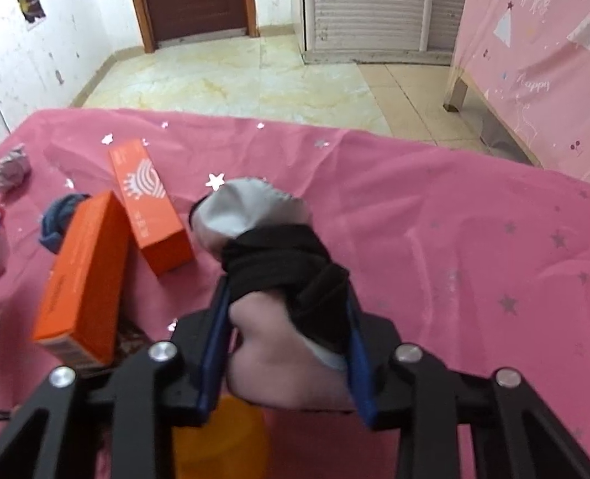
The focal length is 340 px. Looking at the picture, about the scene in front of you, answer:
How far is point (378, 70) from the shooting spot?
1803mm

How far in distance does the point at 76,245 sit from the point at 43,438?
10.5 cm

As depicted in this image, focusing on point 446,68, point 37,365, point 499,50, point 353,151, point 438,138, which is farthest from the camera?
point 446,68

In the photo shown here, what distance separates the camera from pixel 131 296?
15.6 cm

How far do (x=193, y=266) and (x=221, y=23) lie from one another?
2611 millimetres

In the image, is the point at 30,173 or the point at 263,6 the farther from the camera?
the point at 263,6

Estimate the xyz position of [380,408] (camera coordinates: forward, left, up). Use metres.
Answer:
(0.067, -0.019, -0.038)

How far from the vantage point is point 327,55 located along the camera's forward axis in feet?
5.992

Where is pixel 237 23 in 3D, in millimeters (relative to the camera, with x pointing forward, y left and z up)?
(2158, 429, 1613)

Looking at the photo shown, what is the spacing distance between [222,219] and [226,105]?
5.531 feet

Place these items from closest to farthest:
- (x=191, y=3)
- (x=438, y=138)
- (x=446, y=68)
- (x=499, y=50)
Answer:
(x=499, y=50) < (x=438, y=138) < (x=446, y=68) < (x=191, y=3)

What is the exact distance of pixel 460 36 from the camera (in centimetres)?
123.6

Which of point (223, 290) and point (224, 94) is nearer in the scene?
point (223, 290)

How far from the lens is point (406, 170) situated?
0.201 m

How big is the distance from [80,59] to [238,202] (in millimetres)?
2464

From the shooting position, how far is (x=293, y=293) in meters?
0.095

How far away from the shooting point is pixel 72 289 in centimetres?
11.1

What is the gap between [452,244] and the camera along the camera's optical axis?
16.8cm

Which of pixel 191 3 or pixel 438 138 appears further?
pixel 191 3

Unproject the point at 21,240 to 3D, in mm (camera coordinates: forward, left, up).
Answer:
(178, 186, -6)

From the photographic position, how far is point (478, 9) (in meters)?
1.045

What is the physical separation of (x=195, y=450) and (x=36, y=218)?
20.1cm

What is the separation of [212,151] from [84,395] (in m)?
0.184
